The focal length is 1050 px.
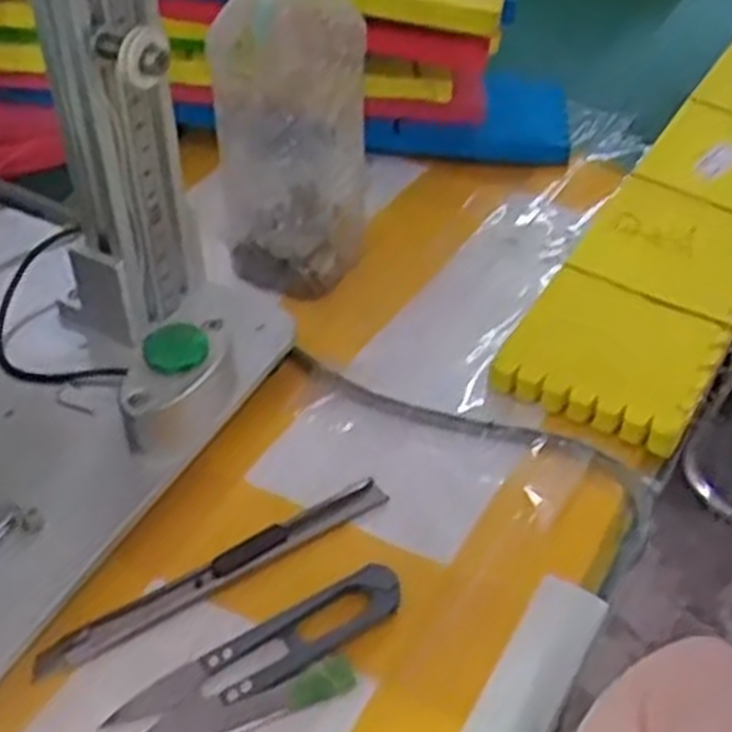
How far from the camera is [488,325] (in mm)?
474

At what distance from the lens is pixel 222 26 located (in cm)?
42.3

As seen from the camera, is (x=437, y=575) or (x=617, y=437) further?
(x=617, y=437)

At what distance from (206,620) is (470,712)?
0.093 meters

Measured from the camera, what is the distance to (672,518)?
1.204 meters

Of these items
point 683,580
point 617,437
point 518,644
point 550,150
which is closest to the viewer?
point 518,644

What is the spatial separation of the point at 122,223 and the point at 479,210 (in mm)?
202

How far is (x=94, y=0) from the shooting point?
351 mm

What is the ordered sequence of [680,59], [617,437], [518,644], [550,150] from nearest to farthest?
[518,644], [617,437], [550,150], [680,59]

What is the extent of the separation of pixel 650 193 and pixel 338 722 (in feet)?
1.003

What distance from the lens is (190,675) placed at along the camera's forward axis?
13.58 inches

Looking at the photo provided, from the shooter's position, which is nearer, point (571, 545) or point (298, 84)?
point (571, 545)

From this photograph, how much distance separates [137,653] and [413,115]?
1.069 ft

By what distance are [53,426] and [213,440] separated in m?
0.060

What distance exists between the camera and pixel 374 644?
0.352m

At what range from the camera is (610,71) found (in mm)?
721

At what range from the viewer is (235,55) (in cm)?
42.3

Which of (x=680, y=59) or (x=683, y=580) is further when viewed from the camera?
(x=683, y=580)

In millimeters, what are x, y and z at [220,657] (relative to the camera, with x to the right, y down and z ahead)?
(-47, 96, 349)

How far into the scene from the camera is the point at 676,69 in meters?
0.683

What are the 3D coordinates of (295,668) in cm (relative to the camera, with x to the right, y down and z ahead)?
(-2.3, 9.8, 34.3)

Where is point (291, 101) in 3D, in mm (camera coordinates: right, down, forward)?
(-31, -108, 429)

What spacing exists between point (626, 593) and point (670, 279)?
75.2 cm
